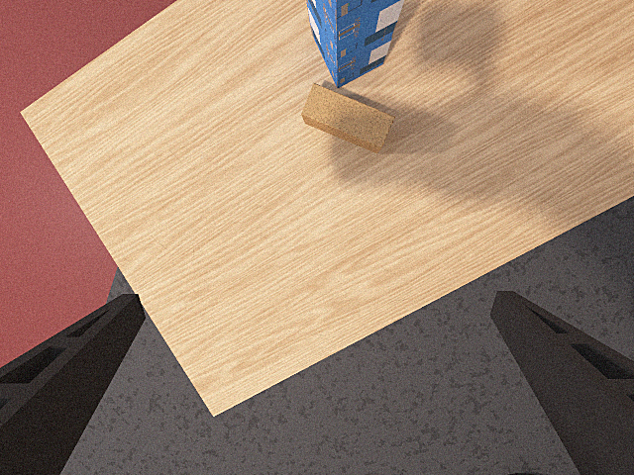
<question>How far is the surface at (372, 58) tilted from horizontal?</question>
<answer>about 90 degrees</answer>
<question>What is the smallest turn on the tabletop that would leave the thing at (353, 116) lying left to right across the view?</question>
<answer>about 23 degrees</answer>
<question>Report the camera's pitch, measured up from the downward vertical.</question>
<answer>about 7 degrees</answer>
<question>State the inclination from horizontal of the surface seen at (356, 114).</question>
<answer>about 0 degrees</answer>
